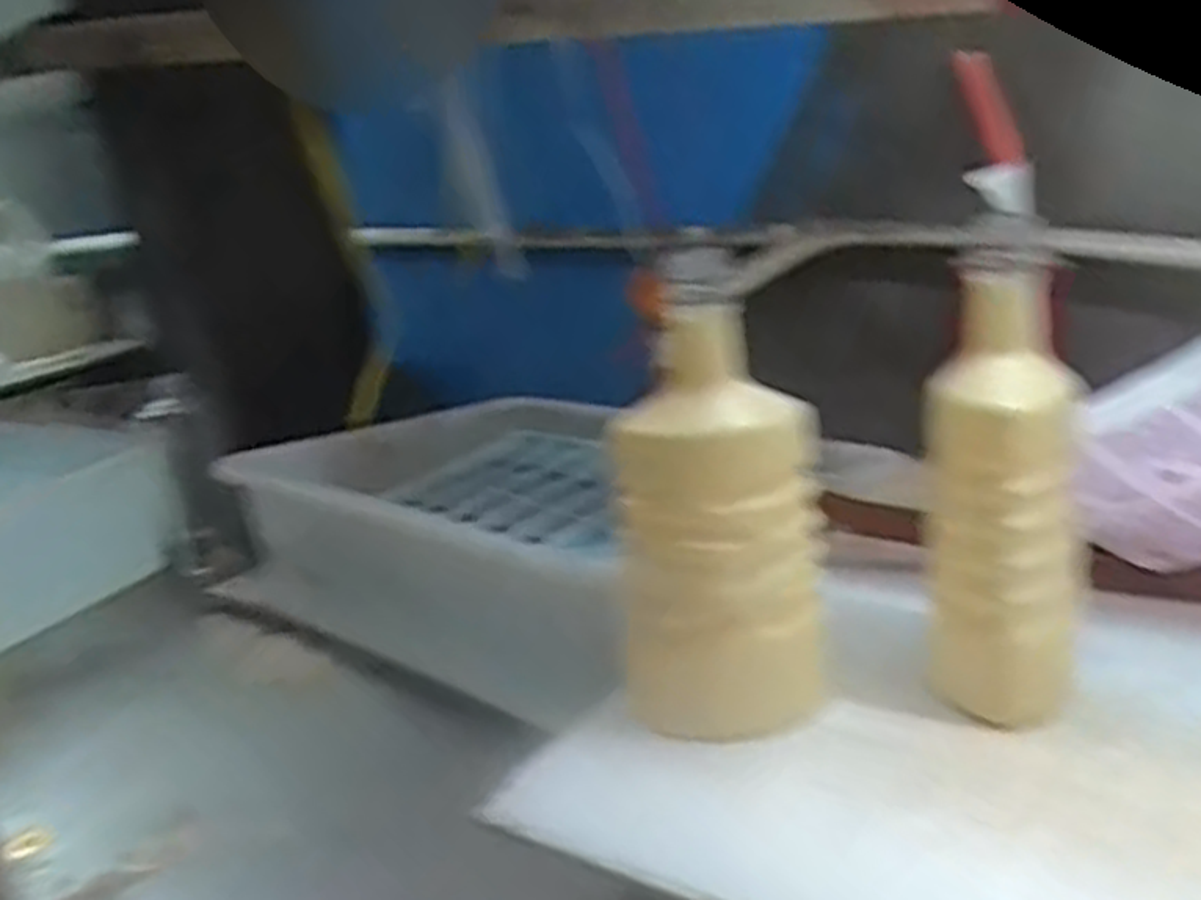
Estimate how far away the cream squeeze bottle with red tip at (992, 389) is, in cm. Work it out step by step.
Edge pixels: (988, 55), (984, 722)
Real span ~ 34.3 cm
Apparent span = sqrt((988 - 984)**2 + (722 - 55)**2) = 667 px
Focal length ~ 1120 px
Distance from the camera = focal length * real span / apparent span = 1120 * 34.3 / 667 = 57.6 cm
